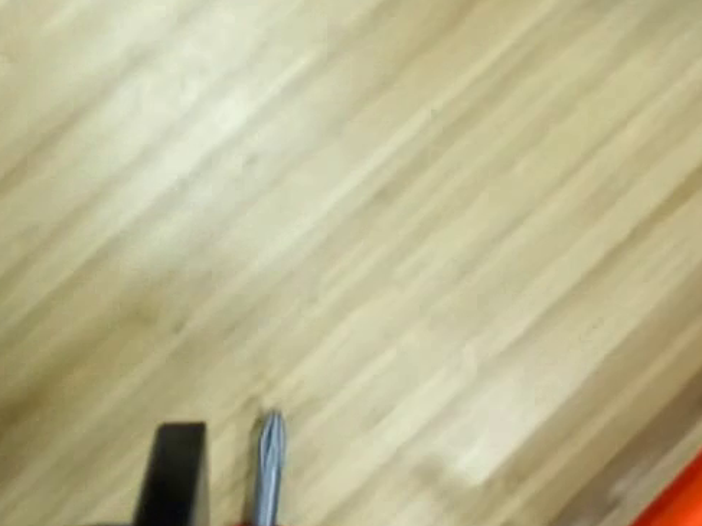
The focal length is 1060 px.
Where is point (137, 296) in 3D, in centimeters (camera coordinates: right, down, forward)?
(-8.6, 1.3, 41.9)

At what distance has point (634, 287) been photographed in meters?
0.487

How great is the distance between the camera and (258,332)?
0.436 metres

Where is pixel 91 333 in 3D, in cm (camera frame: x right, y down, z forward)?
(-10.3, 2.8, 41.6)

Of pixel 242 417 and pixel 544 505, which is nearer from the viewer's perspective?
pixel 242 417

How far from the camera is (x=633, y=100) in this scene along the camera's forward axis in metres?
0.476

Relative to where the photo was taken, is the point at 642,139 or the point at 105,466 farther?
the point at 642,139

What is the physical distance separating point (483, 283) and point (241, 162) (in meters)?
0.119

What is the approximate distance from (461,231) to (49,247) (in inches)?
6.79

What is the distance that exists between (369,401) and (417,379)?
0.023 m

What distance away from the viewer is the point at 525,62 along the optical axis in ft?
1.504

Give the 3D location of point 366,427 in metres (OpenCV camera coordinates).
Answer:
(0.007, 0.071, 0.455)

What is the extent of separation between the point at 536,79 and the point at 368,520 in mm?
204

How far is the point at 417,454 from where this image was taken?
1.522 feet

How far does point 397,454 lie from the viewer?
0.461 m

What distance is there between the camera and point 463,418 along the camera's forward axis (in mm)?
469

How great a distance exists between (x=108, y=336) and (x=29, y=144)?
0.080 metres

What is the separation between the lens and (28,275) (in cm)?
40.6

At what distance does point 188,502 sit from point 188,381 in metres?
0.306

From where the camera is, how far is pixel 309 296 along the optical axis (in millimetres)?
441
